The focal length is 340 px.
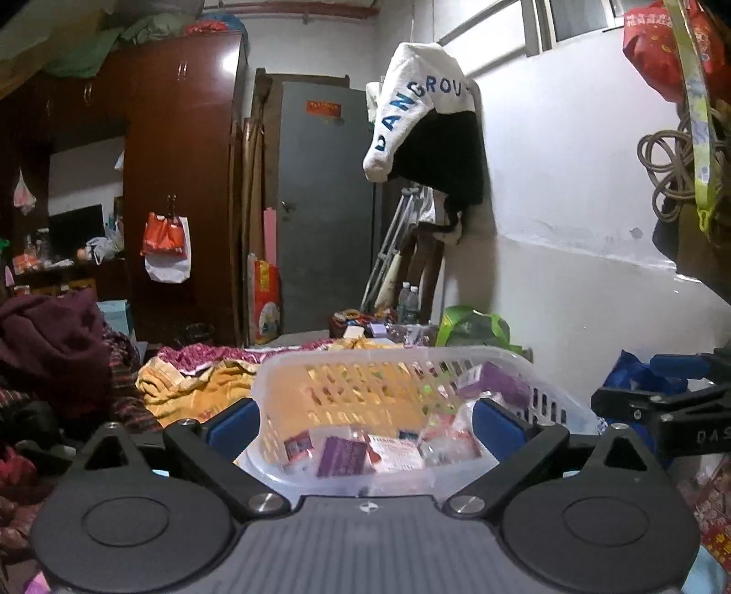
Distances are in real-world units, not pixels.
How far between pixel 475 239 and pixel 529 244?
32.0cm

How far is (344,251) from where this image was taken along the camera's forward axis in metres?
2.601

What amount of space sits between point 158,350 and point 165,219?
1180 mm

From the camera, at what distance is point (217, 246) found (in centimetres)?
203.0

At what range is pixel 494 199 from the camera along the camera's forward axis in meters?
1.157

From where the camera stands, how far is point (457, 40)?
1.150m

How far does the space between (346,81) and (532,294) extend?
2.348 meters

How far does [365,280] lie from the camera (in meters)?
2.714

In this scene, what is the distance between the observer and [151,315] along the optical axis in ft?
6.584

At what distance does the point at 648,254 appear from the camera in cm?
57.5

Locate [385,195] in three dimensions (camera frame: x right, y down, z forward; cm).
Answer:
(15.0, -100.8, 253.8)

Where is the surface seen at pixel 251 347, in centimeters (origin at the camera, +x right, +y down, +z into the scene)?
(-84.1, 17.1, 240.7)

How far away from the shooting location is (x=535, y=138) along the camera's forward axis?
0.885 metres

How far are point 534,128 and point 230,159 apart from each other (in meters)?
1.793

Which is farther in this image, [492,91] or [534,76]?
[492,91]

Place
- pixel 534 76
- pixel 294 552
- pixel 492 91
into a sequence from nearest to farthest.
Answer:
pixel 294 552
pixel 534 76
pixel 492 91

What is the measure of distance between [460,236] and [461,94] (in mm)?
624

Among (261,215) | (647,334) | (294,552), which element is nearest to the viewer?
(294,552)

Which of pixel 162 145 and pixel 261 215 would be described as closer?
pixel 162 145

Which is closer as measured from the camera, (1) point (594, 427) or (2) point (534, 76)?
(1) point (594, 427)

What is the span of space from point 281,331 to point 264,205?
990mm

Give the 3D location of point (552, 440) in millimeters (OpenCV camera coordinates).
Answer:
(51, 32, 80)

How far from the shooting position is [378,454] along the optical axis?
244 millimetres
